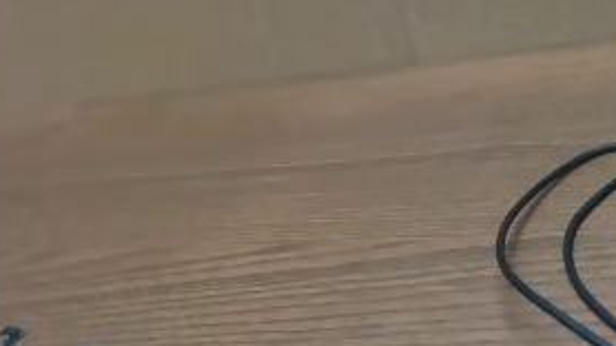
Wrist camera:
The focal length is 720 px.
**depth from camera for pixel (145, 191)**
576 millimetres from the camera.

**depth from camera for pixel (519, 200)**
431 millimetres from the camera.

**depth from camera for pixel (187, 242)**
494 millimetres from the camera.

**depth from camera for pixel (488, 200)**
440 millimetres from the camera.

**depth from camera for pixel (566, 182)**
430 millimetres from the camera.

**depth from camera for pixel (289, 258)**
446 millimetres from the camera.

